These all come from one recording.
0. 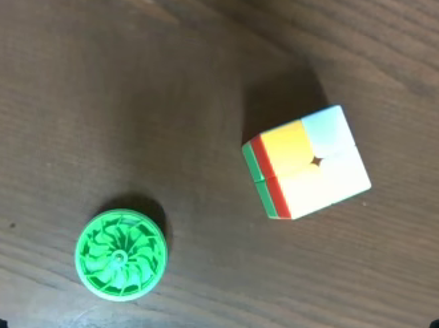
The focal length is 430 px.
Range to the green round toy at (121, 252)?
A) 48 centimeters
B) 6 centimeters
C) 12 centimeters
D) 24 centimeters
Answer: D) 24 centimeters
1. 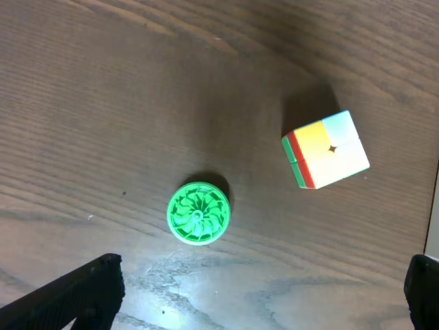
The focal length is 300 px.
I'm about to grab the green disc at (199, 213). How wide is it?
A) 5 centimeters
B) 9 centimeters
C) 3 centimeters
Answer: A) 5 centimeters
